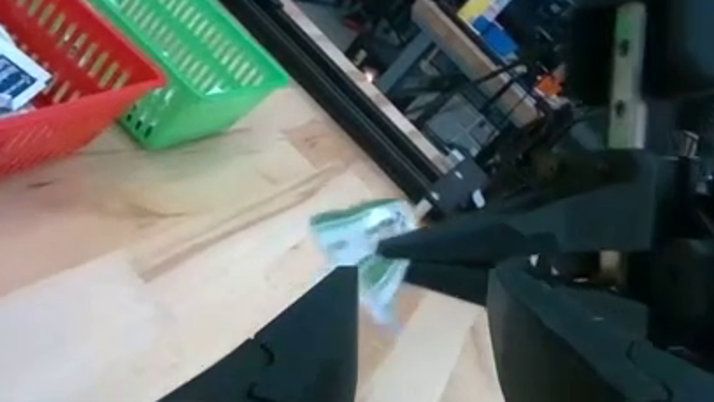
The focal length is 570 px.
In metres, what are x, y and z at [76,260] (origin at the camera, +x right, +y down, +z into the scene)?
(-0.122, 0.026, 0.250)

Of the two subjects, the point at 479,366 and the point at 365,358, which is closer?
the point at 365,358

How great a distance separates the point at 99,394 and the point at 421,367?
0.208 metres

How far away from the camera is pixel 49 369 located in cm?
20.9

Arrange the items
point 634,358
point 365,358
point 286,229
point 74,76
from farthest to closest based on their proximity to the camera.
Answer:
1. point 286,229
2. point 365,358
3. point 74,76
4. point 634,358

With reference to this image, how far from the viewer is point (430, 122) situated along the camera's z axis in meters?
3.039

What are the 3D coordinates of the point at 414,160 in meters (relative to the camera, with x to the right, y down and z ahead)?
(0.062, -0.043, 0.603)

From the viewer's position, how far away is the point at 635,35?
0.176 metres

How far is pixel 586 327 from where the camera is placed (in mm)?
77

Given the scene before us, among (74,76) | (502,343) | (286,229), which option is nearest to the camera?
(502,343)

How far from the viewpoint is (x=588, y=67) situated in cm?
20.3

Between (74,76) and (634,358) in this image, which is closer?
(634,358)

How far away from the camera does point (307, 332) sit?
7.7 cm

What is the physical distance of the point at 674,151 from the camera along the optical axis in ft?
0.597

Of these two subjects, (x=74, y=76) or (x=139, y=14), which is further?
(x=139, y=14)

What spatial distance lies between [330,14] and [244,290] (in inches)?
143.92

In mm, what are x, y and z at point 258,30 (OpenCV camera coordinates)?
(-99, -172, 577)

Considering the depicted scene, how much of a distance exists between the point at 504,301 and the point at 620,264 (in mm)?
100

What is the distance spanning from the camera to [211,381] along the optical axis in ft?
0.210

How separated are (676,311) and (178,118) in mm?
259

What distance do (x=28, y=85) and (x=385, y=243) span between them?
21.4 cm

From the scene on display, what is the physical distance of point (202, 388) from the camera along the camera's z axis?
0.203 feet

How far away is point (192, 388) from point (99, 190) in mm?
253
